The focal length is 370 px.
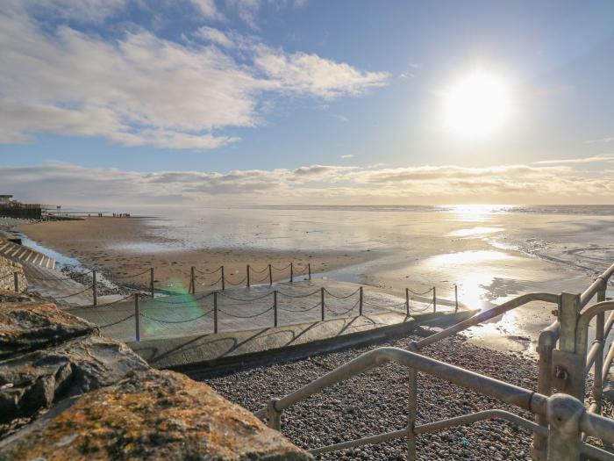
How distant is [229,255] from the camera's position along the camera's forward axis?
98.5 feet

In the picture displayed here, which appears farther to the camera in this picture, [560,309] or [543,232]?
[543,232]

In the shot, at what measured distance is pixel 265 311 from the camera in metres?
11.8

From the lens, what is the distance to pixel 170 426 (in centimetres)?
158

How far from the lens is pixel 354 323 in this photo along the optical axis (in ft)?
34.4

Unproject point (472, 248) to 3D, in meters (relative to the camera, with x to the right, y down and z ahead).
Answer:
(16.02, 1.70, 36.12)

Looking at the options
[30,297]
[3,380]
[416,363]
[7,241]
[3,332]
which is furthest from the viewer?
[7,241]

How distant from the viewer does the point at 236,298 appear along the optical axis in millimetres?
13625

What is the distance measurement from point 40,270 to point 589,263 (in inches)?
1295

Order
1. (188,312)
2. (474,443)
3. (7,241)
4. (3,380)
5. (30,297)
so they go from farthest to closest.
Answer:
(7,241)
(188,312)
(474,443)
(30,297)
(3,380)

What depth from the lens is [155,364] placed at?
7.25 metres

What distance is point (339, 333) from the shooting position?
9625 millimetres

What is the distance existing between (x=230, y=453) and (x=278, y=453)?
8.3 inches

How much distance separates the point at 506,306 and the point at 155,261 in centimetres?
2693

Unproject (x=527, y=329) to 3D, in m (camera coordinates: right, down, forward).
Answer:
(7.35, 3.30, 12.42)

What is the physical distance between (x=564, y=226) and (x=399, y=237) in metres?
33.8

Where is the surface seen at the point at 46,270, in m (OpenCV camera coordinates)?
(-12.63, 1.96, 18.11)

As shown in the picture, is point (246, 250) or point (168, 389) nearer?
point (168, 389)

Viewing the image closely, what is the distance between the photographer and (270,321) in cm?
1112

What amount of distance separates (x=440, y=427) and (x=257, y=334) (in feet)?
23.4

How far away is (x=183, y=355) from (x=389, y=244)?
33.1 metres

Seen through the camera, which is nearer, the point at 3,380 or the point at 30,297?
the point at 3,380

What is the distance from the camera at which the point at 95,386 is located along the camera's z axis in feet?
7.38
